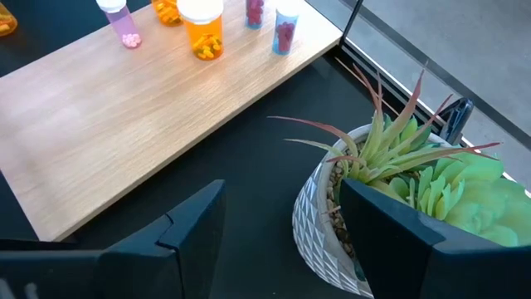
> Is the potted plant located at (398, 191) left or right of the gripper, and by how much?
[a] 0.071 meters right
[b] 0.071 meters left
a
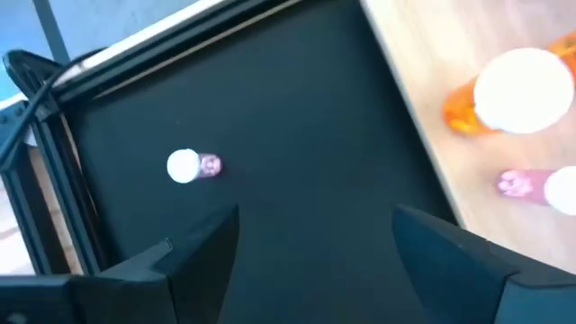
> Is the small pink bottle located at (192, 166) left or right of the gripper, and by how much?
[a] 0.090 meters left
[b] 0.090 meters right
a
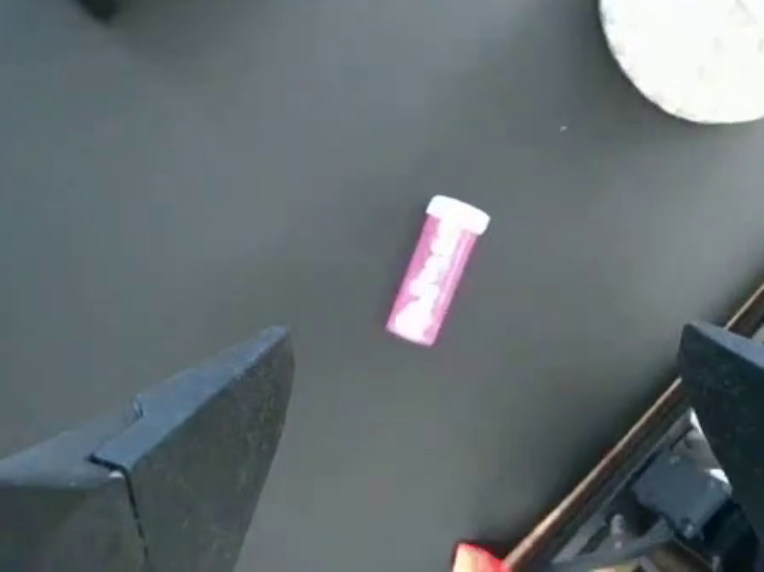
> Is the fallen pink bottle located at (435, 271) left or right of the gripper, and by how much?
0.016 meters left.
